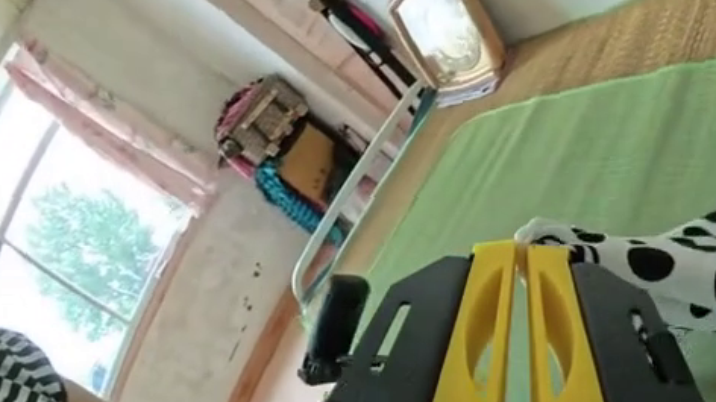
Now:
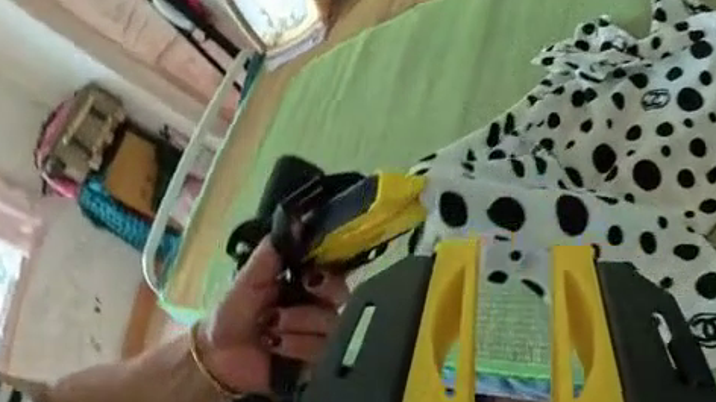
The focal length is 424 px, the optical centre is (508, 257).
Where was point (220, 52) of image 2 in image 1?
[395, 77]
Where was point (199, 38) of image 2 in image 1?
[375, 61]
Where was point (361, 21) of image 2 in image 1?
[532, 82]
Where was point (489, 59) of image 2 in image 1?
[654, 191]
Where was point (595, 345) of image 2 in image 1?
moved
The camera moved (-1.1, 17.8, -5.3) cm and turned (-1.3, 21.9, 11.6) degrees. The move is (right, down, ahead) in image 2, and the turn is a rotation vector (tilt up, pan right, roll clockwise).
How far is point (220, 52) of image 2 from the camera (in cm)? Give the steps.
In image 1: (395, 77)
Lens distortion: too large to triangulate
Estimated depth ≈ 112.5 cm
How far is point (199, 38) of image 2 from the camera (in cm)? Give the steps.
In image 1: (375, 61)
Lens distortion: too large to triangulate
Estimated depth ≈ 108.4 cm
